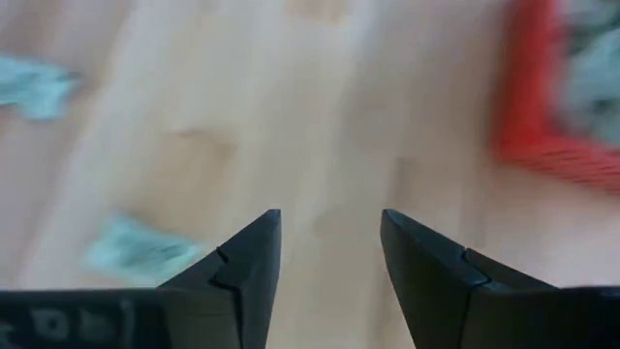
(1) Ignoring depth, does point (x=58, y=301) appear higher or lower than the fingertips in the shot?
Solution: lower
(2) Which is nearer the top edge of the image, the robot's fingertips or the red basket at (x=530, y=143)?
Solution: the red basket at (x=530, y=143)
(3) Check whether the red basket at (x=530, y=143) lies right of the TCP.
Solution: yep
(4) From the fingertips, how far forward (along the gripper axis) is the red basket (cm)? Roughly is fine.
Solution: approximately 3 cm
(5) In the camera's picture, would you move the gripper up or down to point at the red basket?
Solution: up
